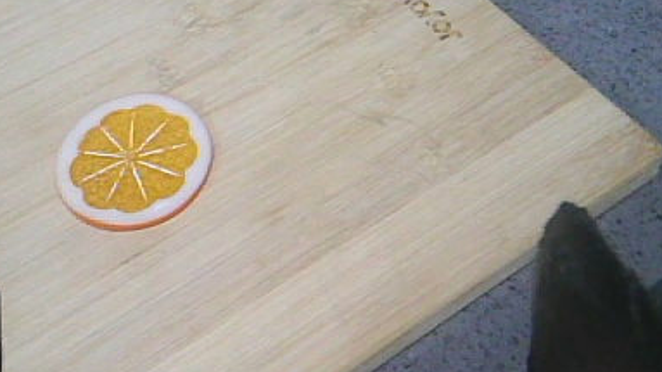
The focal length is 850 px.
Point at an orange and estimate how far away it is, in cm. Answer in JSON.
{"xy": [135, 158], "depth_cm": 30.8}
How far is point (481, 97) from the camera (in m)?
0.32
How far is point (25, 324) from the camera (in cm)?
27.5
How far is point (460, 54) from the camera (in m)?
0.33
